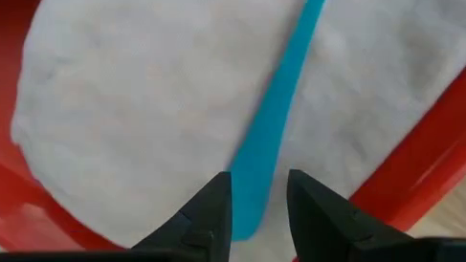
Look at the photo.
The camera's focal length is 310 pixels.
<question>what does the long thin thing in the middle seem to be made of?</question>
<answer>it seems to be made of plastic.</answer>
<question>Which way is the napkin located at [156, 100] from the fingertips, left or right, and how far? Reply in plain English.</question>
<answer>To line the gripper up with the napkin located at [156, 100], it needs to move 3.6cm to the left.</answer>
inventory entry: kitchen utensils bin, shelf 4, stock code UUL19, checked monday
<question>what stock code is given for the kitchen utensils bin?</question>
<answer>UUL19</answer>
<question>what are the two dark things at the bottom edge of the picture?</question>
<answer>they look like the black fingers of a gripper.</answer>
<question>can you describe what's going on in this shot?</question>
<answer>a slim teal piece that widens at one end lies on a crinkled white sheet inside something red. a pair of black gripper fingers is right by its wide end. the picture is a bit blurry.</answer>
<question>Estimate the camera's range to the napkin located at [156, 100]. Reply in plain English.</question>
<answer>In this image, the depth of the napkin located at [156, 100] is roughly 11.0cm.</answer>
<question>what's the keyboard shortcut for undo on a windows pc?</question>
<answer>ctrl + z</answer>
